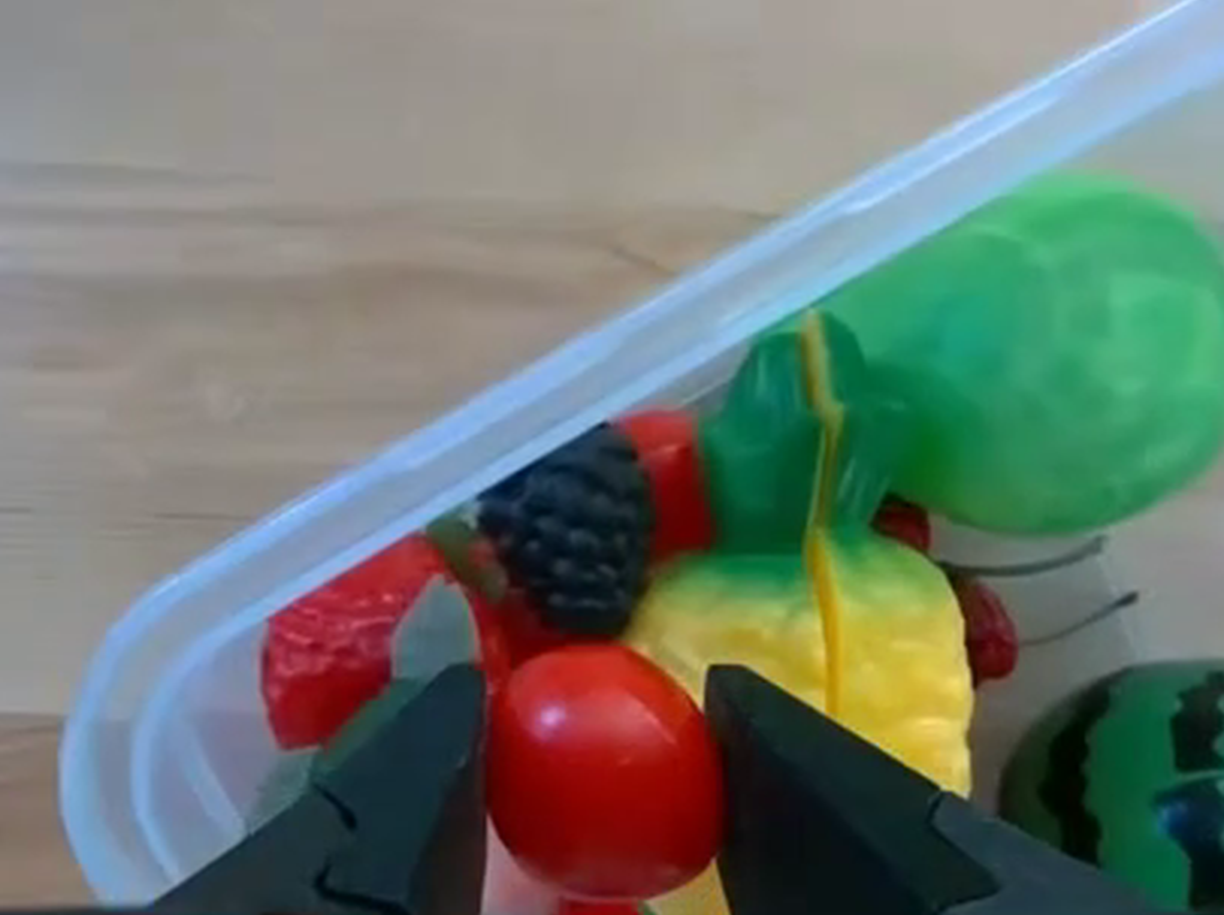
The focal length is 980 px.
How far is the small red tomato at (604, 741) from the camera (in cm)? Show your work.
Actual size: about 2.5 cm
Endpoints: (604, 644), (604, 898)
Apparent size = 898 - 644 = 254 px
Distance = focal length * actual size / apparent size = 980 * 2.5 / 254 = 9.6 cm
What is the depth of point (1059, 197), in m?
0.123
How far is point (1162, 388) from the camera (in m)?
0.119
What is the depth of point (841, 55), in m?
0.160
